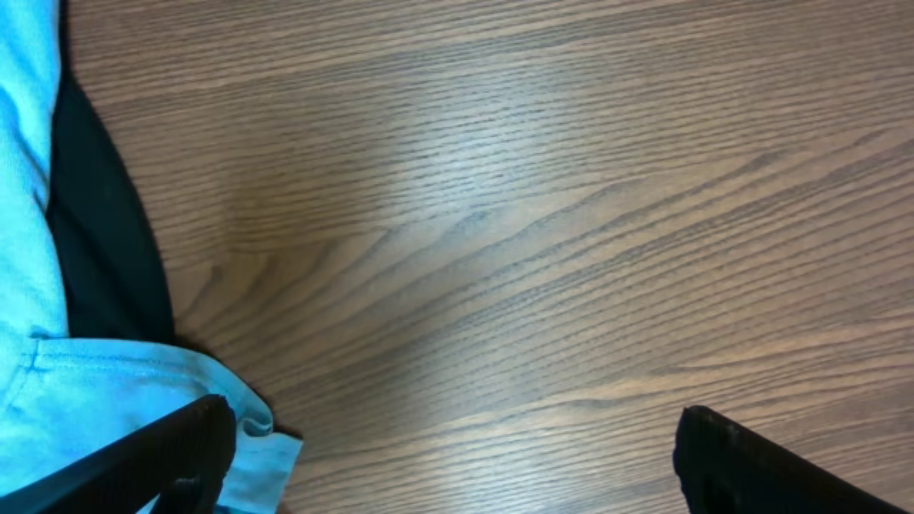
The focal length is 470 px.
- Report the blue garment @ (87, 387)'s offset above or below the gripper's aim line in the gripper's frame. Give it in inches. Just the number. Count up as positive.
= -3.2
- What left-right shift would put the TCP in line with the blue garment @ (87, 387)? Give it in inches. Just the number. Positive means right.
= -7.0
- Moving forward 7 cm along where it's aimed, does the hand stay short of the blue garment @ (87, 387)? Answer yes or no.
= yes
